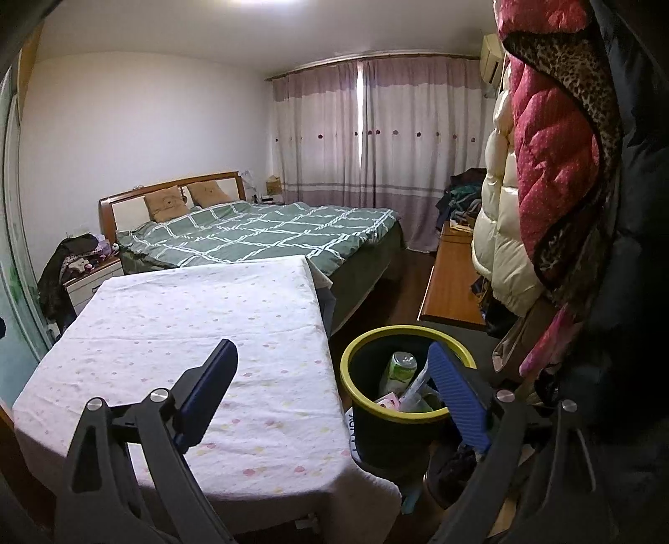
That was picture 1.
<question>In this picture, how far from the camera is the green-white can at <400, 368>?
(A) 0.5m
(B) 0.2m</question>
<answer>A</answer>
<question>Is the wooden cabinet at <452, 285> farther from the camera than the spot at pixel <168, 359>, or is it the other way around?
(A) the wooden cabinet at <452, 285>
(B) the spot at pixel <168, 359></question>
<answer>A</answer>
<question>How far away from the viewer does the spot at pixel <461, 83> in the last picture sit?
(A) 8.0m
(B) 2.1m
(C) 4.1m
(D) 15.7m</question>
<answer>B</answer>
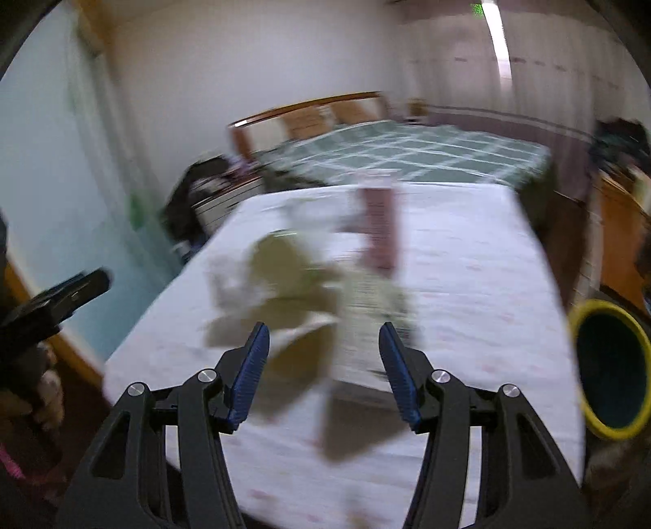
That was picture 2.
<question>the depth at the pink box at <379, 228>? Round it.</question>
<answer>0.3m</answer>
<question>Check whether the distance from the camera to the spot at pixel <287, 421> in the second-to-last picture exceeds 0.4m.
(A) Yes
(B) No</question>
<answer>B</answer>
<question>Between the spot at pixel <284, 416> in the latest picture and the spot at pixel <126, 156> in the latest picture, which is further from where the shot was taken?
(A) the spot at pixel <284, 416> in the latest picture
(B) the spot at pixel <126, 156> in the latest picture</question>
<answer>B</answer>
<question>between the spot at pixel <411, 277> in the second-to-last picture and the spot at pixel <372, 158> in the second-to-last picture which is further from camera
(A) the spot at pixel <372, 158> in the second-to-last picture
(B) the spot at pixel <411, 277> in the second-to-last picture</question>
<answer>A</answer>
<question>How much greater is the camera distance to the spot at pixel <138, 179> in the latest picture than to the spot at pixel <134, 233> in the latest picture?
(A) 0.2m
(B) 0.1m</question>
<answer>A</answer>
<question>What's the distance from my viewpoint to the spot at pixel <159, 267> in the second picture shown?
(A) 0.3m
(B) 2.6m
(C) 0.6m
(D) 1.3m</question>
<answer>D</answer>
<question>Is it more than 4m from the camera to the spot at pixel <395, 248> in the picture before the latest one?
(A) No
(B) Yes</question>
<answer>A</answer>
